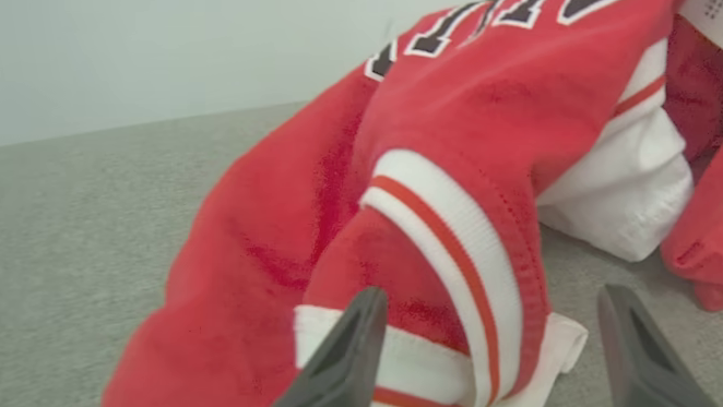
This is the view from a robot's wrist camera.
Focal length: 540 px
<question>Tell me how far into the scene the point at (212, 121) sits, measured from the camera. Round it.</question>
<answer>Approximately 34 cm.</answer>
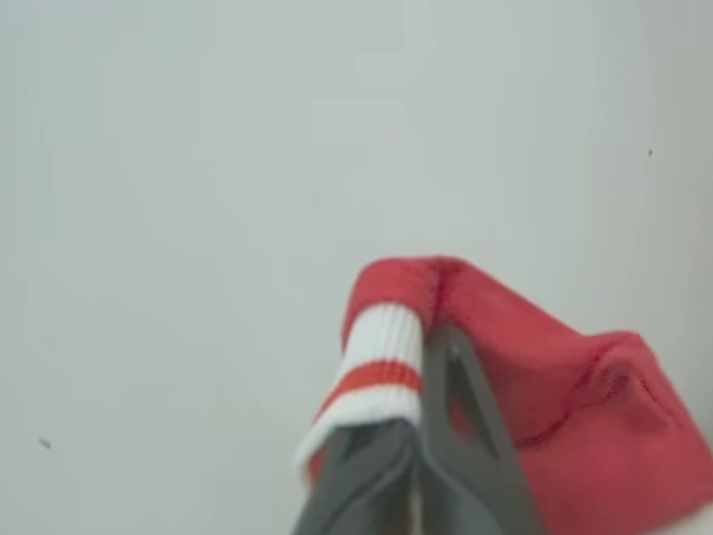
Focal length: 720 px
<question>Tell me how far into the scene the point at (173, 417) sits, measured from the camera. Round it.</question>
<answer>Approximately 51 cm.</answer>
